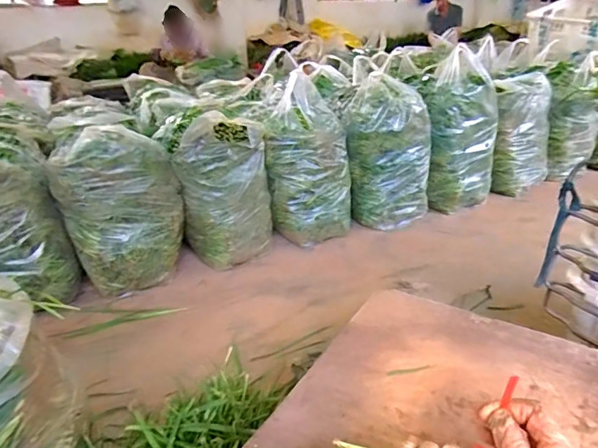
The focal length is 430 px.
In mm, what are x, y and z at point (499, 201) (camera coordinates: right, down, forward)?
(868, -96, 1861)

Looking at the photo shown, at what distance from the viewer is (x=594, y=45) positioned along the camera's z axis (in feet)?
7.294

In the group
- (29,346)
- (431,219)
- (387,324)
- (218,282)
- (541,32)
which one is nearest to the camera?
(29,346)

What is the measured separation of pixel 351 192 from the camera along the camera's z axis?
164.7 cm

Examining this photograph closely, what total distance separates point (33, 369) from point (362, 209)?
1.278 m

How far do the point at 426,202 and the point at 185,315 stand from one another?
99.8 cm

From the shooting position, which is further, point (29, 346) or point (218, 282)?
point (218, 282)

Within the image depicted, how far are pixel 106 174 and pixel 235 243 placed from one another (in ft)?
1.457

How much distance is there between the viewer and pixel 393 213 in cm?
166.1

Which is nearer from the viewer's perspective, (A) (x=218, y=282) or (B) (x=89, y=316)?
(B) (x=89, y=316)

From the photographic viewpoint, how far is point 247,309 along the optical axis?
1.311m

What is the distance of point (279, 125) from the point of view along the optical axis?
1431 millimetres

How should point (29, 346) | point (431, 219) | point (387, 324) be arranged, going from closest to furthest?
point (29, 346) → point (387, 324) → point (431, 219)

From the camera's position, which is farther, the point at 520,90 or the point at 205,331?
the point at 520,90

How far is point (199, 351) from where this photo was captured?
1191mm

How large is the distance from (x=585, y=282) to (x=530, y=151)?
4.264 ft

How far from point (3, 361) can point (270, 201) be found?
1.068m

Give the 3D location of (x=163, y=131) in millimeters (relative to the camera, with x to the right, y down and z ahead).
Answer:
(-453, -310, 1448)

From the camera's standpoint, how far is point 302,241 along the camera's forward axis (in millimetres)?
1594

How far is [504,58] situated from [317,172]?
1.337 meters

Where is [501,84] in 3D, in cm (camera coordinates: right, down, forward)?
(84.0, -57.7, 178.1)

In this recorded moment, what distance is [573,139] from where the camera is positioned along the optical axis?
1.880 m

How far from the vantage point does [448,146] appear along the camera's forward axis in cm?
168.8
